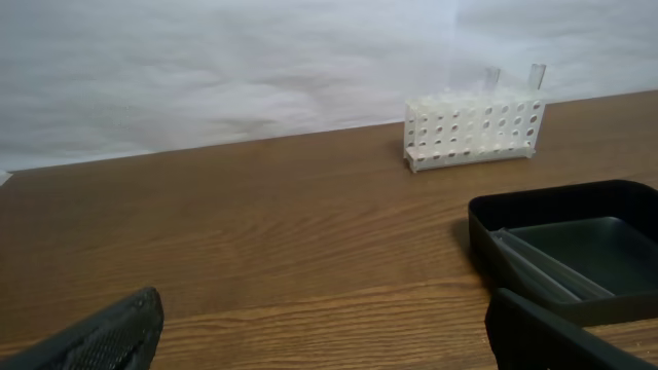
The estimated depth of the surface at (x=619, y=103) from the camera is 61.3 cm.
From the lens, the surface at (x=226, y=125) is about 61.6 cm away.
The surface at (x=507, y=152) sits 47.5 cm from the camera.
The distance from the camera to the surface at (x=185, y=348) comes out to 27.0 cm.
The estimated depth of the surface at (x=286, y=177) from the camera is 49.8 cm.
The distance of the surface at (x=286, y=177) from the surface at (x=185, y=348) is about 27.7 cm.
The image puts the surface at (x=133, y=79) at a depth of 56.1 cm.
